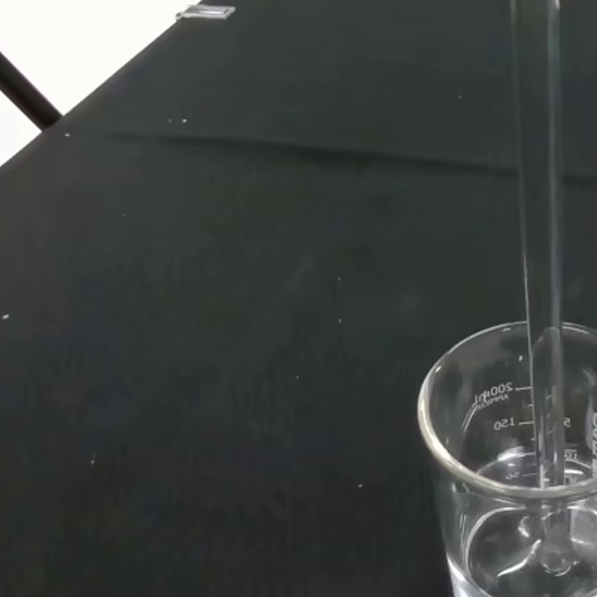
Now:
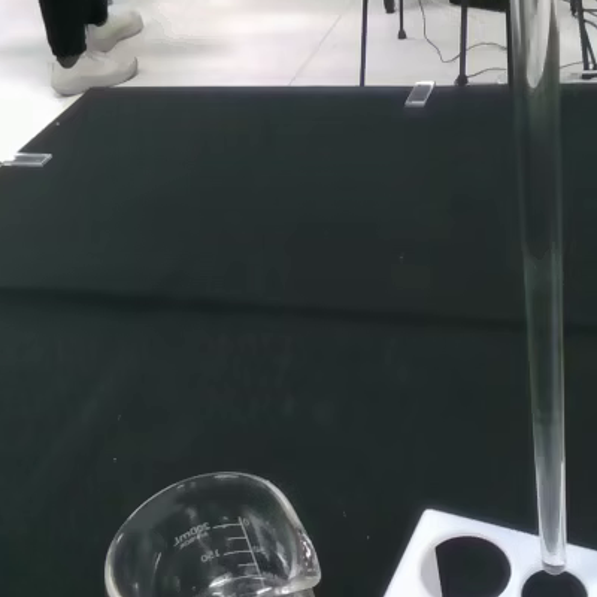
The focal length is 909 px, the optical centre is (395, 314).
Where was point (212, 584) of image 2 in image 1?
[503, 456]
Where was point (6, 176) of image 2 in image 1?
[187, 29]
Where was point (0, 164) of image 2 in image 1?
[180, 16]
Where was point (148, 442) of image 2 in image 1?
[376, 306]
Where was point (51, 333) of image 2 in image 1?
[254, 187]
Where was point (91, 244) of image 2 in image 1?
[287, 98]
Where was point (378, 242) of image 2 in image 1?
out of view
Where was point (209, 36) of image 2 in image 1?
out of view
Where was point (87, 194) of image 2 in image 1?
[277, 48]
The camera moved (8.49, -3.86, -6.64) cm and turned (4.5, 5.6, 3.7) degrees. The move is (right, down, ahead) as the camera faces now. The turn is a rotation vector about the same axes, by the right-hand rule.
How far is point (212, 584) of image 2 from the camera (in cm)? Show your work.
Same point in image 1: (503, 456)
Lens distortion: small
Without the rotation = (503, 456) rotated by (-4.5, -5.6, -3.7) degrees = (426, 524)
Shift in x = 426 - 212 = 214 px
Pixels from centre = 426 - 395 = 31 px
Depth = (focal length * move right - pixels from centre * move ahead) / shift = (909 * 8.49 - 31 * (-6.64)) / 214 = (7717.41 - (-205.84)) / 214 = 7923.25 / 214 = 37.0 cm
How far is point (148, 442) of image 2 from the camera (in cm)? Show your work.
Same point in image 1: (376, 306)
Lens distortion: small
Without the rotation = (376, 306) rotated by (-4.5, -5.6, -3.7) degrees = (288, 382)
Shift in x = 288 - 148 = 140 px
Pixels from centre = 288 - 395 = -107 px
Depth = (focal length * move right - pixels from centre * move ahead) / shift = (909 * 8.49 - (-107) * (-6.64)) / 140 = (7717.41 - 710.48) / 140 = 7006.93 / 140 = 50.0 cm
